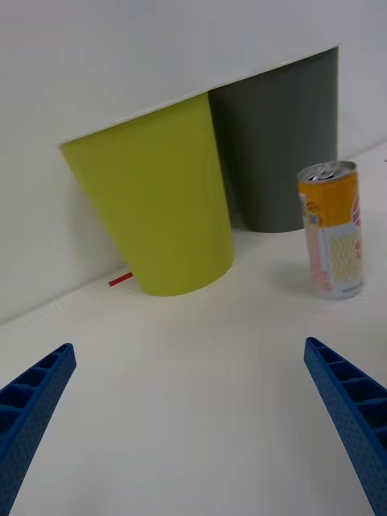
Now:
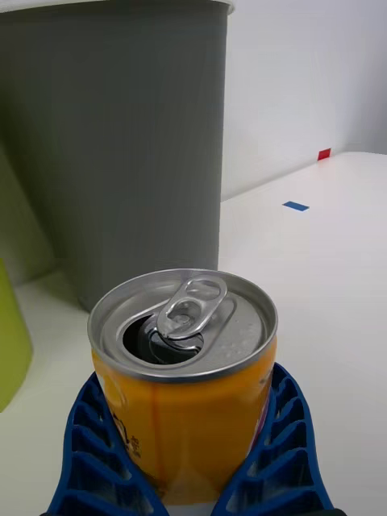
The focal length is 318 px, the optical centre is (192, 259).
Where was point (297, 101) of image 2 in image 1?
out of view
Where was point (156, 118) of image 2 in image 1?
[304, 110]
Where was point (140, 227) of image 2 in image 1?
[294, 170]
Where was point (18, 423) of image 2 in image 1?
[240, 270]
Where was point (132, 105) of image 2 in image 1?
[294, 105]
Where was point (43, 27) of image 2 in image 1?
[259, 80]
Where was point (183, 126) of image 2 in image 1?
[318, 112]
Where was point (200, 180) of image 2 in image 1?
[326, 140]
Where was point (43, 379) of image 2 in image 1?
[244, 257]
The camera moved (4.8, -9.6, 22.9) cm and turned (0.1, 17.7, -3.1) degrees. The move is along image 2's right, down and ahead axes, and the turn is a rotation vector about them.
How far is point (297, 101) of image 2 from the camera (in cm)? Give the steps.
Match in image 1: out of view, so can't triangulate
Estimated depth ≈ 54.6 cm
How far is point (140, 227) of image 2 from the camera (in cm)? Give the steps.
Match in image 1: (294, 170)
Lens distortion: small
Without the rotation = (294, 170) rotated by (-0.1, -17.7, 3.1) degrees = (197, 178)
Disparity in x = 197 − 140 = 57 px
Pixels from centre = 197 − 192 = 5 px
Depth = (focal length × move right − pixels from centre × move ahead) / disparity = (318 × 4.8 − 5 × 22.9) / 57 = (1526.4 − 114.5) / 57 = 1411.9 / 57 = 24.8 cm
